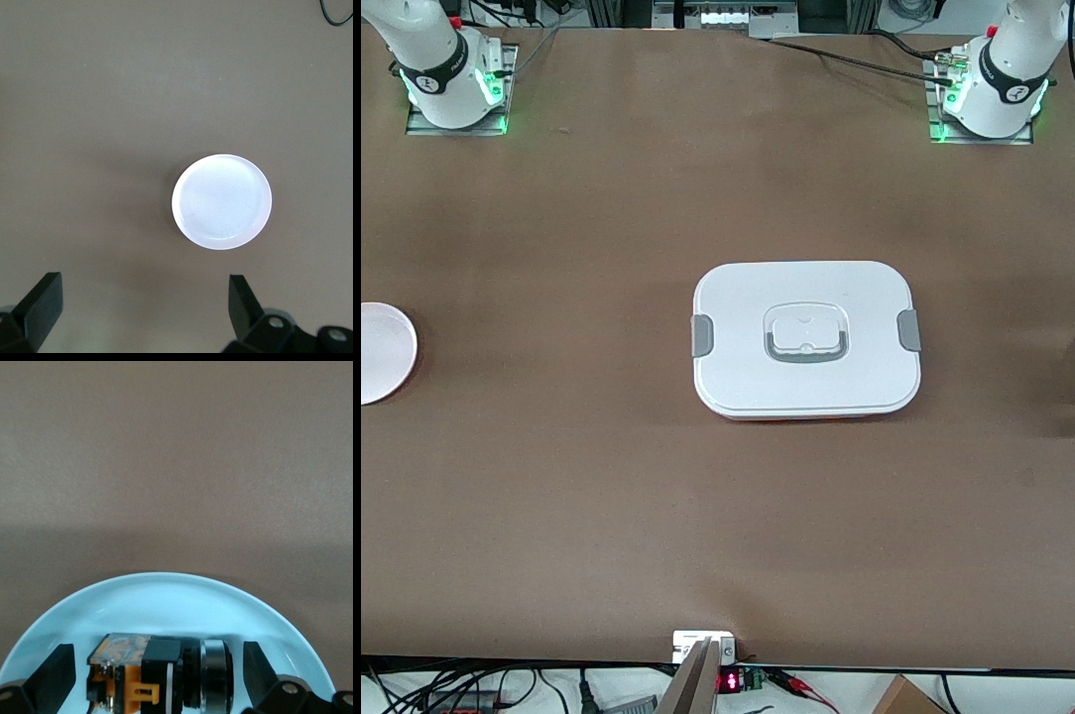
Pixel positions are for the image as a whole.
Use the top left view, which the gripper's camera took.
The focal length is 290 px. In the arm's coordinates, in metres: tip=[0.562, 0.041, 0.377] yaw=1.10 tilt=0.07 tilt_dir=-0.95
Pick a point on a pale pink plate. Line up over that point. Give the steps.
Pale pink plate: at (222, 201)
Where the gripper would land: (165, 173)
Gap right in the picture ~ 0.107 m
Gap up in the picture ~ -0.053 m
Picture right, in the arm's axes = (cos(yaw), sin(yaw)) = (cos(1.10), sin(1.10)) = (0.454, 0.891)
Picture up, in the arm's axes = (-sin(yaw), cos(yaw)) = (-0.891, 0.454)
Move = gap right * picture right + gap up * picture up = 0.107 * (0.454, 0.891) + (-0.053) * (-0.891, 0.454) = (0.096, 0.071) m
Goal = tip + move = (0.562, 0.041) + (0.096, 0.071) = (0.658, 0.112) m
Distance to move = sqrt(0.096**2 + 0.071**2) = 0.119 m
Lined up to begin with (within 0.02 m)? 0.119 >= 0.02, so no
